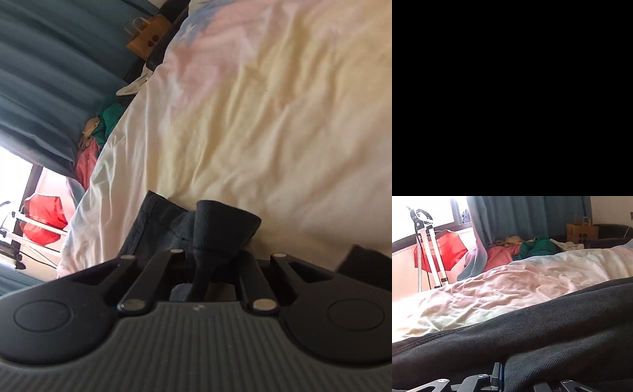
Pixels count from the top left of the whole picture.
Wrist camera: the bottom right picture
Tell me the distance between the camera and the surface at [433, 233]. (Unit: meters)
Depth: 1.19 m.
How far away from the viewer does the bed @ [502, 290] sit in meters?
0.48 m or so.
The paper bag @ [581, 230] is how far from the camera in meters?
It's 1.68 m away.
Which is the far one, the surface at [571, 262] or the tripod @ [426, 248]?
That's the tripod @ [426, 248].
